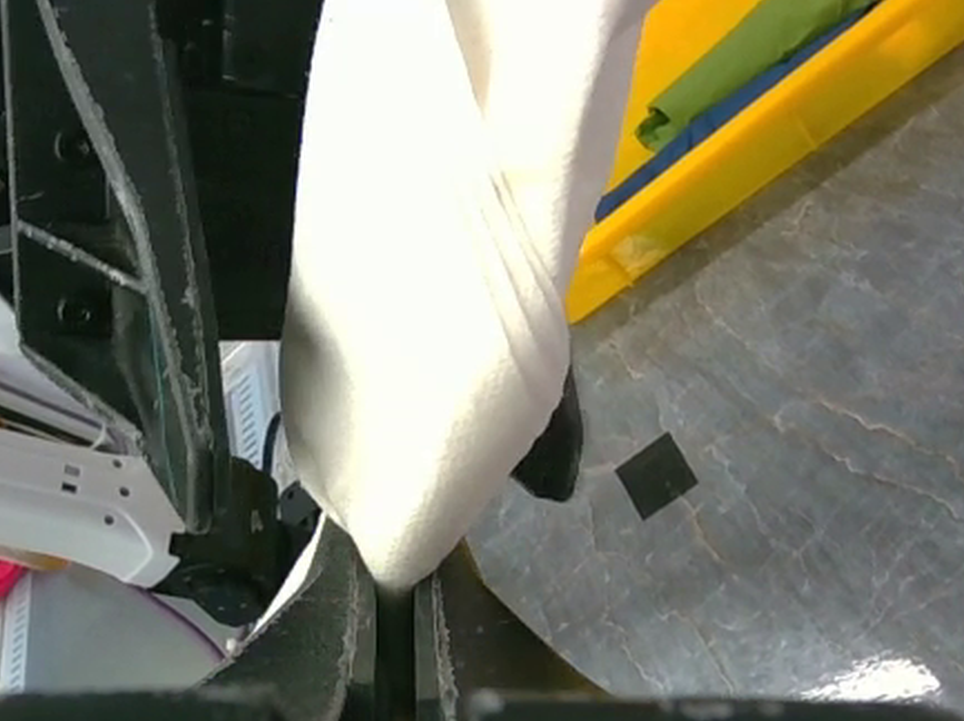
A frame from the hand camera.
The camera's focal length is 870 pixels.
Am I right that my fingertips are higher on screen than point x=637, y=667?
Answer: Yes
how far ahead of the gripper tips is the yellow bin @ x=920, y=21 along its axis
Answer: 0.342 m
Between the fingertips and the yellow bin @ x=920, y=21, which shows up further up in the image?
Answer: The yellow bin @ x=920, y=21
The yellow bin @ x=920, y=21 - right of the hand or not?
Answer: Yes
